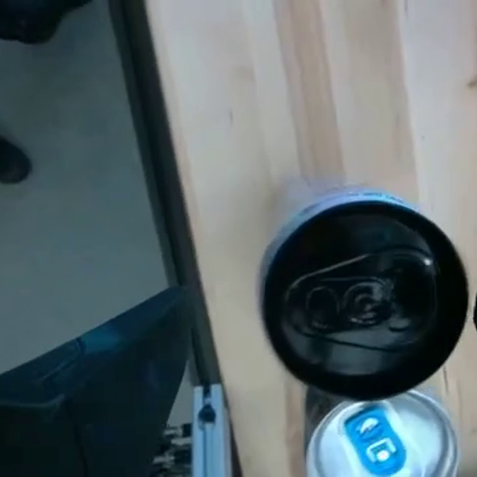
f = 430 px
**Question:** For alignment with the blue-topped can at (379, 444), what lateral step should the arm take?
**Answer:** Right: 1.4 cm.

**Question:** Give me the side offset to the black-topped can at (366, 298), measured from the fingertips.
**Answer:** Right: 0.6 cm.

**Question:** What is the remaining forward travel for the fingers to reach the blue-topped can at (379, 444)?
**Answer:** ~1.4 cm.

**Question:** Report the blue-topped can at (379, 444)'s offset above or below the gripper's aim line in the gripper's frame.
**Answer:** Down: 5.8 cm.

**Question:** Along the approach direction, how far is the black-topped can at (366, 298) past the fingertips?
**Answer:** ~0.5 cm.

